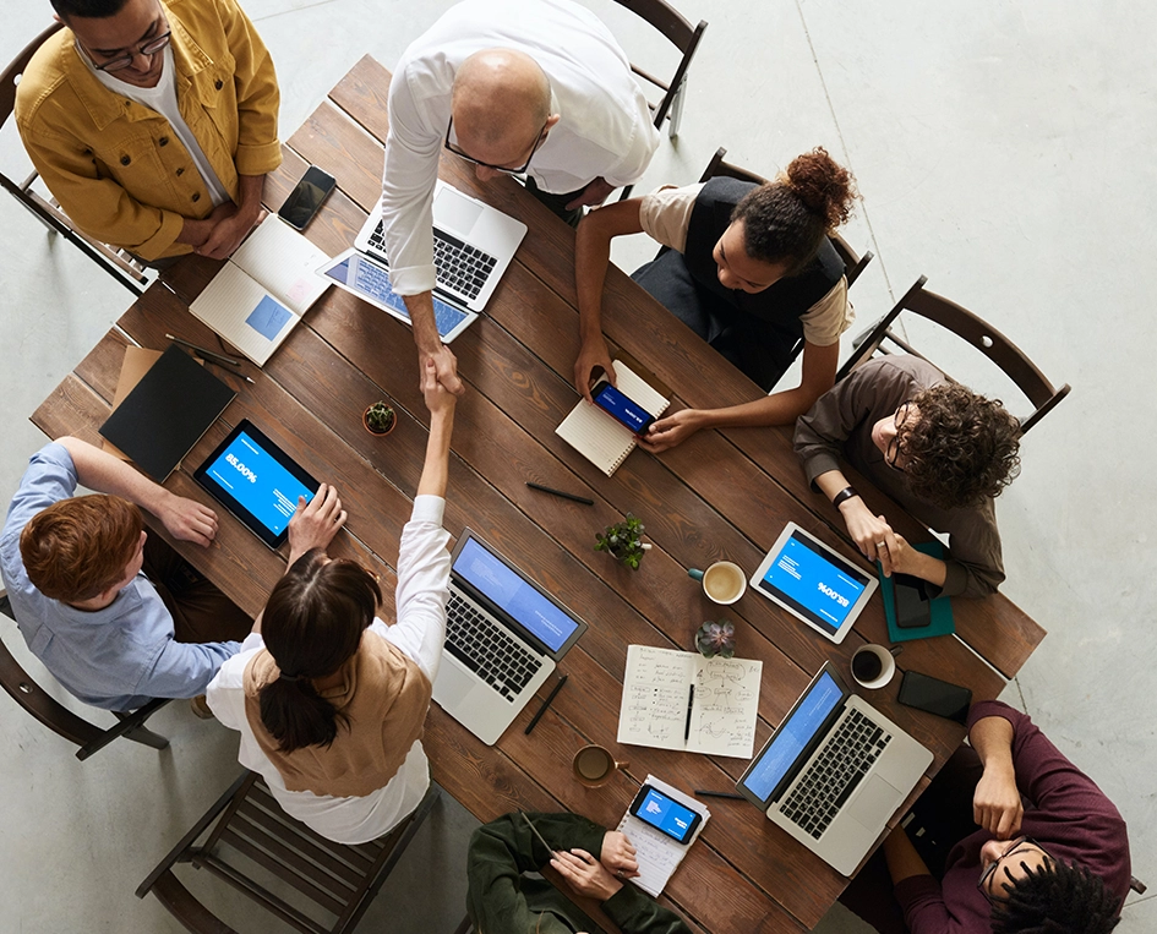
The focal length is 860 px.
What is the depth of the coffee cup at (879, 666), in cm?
210.0
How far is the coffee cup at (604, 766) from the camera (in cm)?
202.9
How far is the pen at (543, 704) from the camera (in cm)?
204.3
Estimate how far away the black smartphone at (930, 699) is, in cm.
209.4
